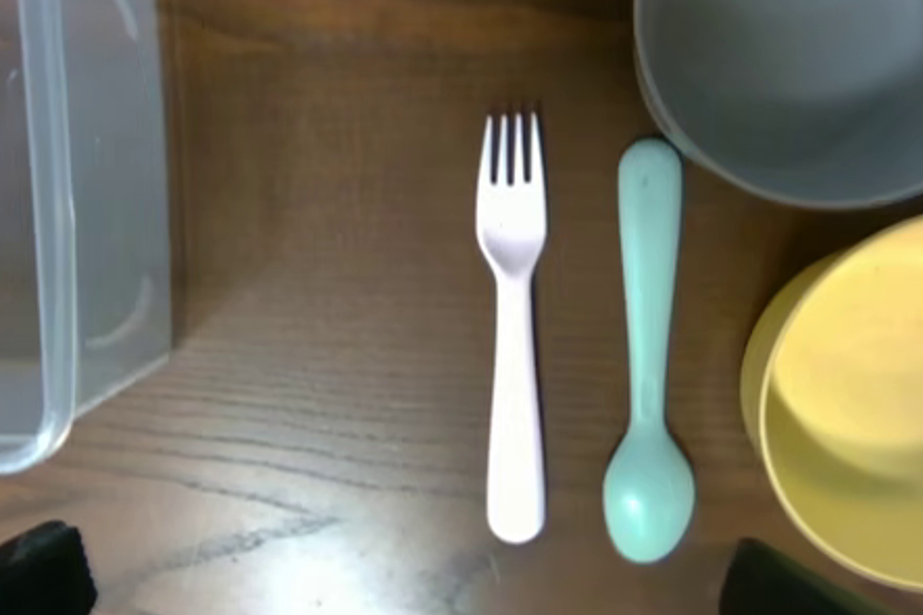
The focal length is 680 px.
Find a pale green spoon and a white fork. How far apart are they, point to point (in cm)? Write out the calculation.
Pale green spoon: pixel (649, 478), depth ~ 25.8 cm
White fork: pixel (511, 188), depth ~ 24.9 cm
Difference across the image ~ 12.1 cm
Depth difference = 25.8 - 24.9 = 0.9 cm
Distance = sqrt(difference across the image**2 + depth difference**2) = sqrt(12.1**2 + 0.9**2) = 12.1 cm
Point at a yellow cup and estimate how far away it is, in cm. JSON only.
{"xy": [905, 372], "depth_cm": 24.7}
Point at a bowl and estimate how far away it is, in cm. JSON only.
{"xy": [840, 82], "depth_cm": 23.5}
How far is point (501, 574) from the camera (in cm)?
27.3
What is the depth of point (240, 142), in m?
0.258
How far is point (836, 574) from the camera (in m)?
0.262
